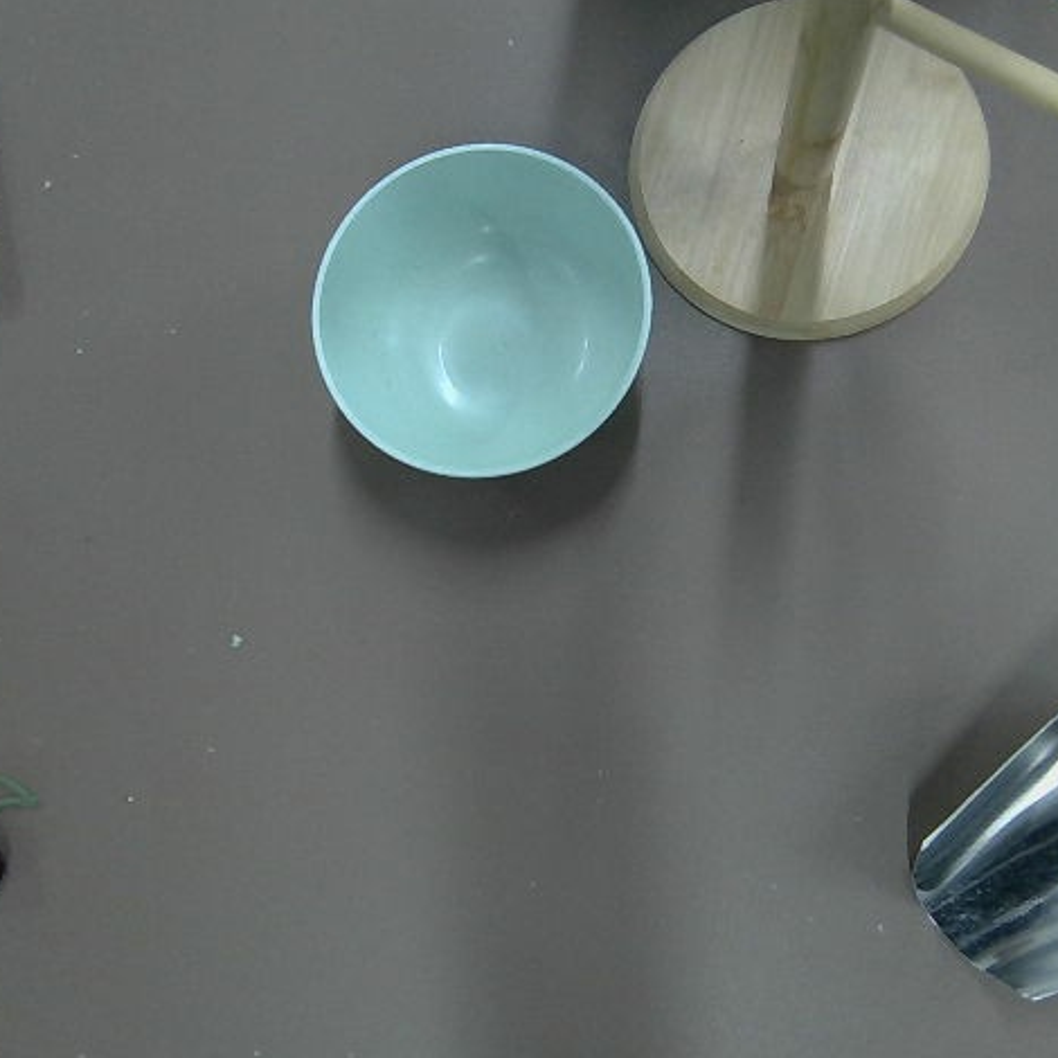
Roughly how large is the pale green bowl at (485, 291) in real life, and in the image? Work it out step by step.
Physical span ≈ 13.3 cm
Edges: (314, 310), (649, 310)
Span in the image = 649 - 314 = 335 px
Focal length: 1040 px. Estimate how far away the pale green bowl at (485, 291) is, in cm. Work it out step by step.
Depth = focal length · physical span / span in the image = 1040 · 13.3 / 335 = 41.3 cm
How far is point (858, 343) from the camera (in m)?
0.44
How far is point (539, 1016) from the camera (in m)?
0.43
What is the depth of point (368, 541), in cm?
46.0
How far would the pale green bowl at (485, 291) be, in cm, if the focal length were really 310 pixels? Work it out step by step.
Depth = focal length · physical span / span in the image = 310 · 13.3 / 335 = 12.3 cm
